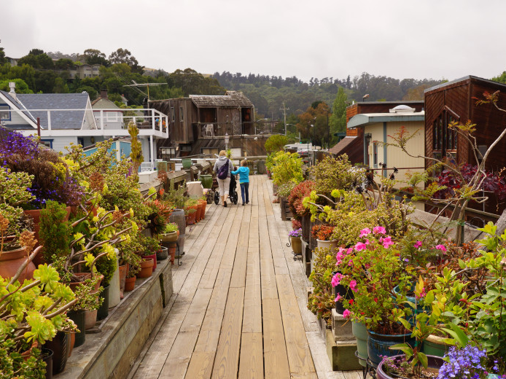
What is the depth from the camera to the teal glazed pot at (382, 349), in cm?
347.1
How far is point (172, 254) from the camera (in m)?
8.35
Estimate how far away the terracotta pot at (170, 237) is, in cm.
818.0
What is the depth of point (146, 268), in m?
5.91
